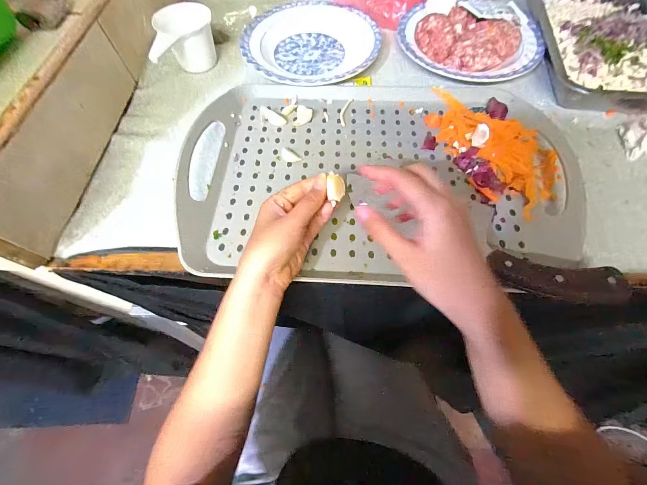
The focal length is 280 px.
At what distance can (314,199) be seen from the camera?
265mm

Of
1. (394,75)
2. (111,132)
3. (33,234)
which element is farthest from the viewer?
(394,75)

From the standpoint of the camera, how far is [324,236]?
32.7 centimetres

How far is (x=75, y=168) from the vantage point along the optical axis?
33.4 cm

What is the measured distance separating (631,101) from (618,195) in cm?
16.8

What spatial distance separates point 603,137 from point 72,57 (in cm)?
67.4

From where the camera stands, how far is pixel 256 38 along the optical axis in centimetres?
46.6

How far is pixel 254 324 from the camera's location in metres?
0.249

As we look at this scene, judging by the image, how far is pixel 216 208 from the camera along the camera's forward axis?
1.118ft

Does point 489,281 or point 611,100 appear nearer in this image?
point 489,281

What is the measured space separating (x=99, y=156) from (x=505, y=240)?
0.513 m

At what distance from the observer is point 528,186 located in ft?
1.104

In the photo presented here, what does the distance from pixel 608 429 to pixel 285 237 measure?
115.6cm

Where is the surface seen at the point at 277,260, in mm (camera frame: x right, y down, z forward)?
(-41, 16, 252)

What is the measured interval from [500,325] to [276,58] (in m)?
0.494

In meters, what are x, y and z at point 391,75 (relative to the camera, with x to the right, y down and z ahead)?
(0.108, -0.266, 0.450)

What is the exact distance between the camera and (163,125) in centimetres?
41.0

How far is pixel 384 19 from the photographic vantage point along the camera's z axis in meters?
0.490

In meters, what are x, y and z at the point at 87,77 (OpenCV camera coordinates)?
(-0.290, -0.202, 0.348)

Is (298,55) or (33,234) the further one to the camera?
(298,55)

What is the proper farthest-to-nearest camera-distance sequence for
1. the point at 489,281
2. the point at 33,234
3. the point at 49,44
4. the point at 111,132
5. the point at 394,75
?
the point at 394,75
the point at 111,132
the point at 49,44
the point at 33,234
the point at 489,281

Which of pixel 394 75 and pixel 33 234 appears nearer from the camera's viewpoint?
pixel 33 234

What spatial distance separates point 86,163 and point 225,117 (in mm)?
180
